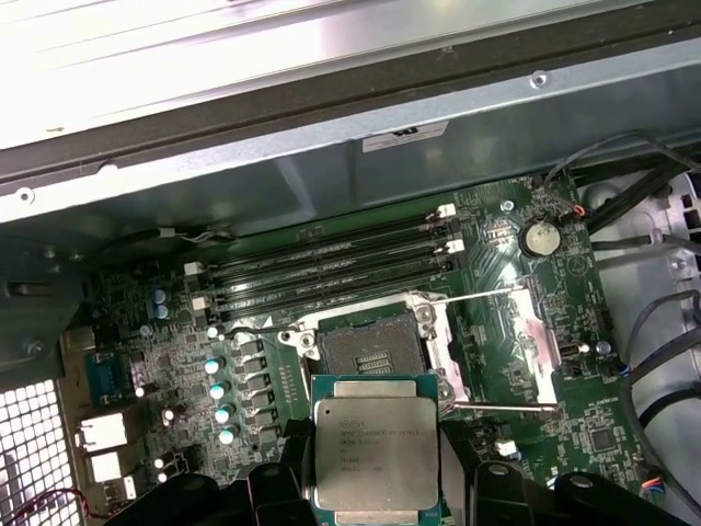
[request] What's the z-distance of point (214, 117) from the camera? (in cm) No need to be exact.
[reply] It's 11 centimeters away.
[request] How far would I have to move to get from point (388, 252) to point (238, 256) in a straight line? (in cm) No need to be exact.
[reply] I'd say 9 centimeters.
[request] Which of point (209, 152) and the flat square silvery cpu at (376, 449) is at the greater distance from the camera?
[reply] The flat square silvery cpu at (376, 449) is deeper.
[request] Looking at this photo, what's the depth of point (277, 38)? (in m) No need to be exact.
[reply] 0.29 meters or so.
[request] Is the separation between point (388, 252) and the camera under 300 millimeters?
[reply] Yep.
